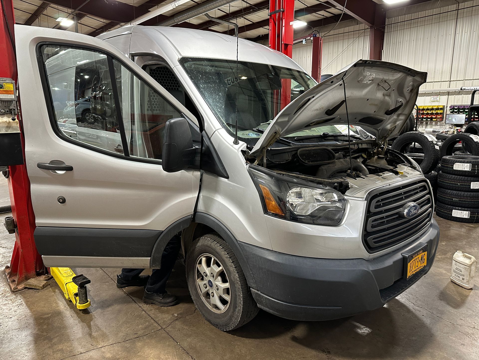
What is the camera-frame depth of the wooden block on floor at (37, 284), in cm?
277.9
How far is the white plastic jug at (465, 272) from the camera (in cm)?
284.6
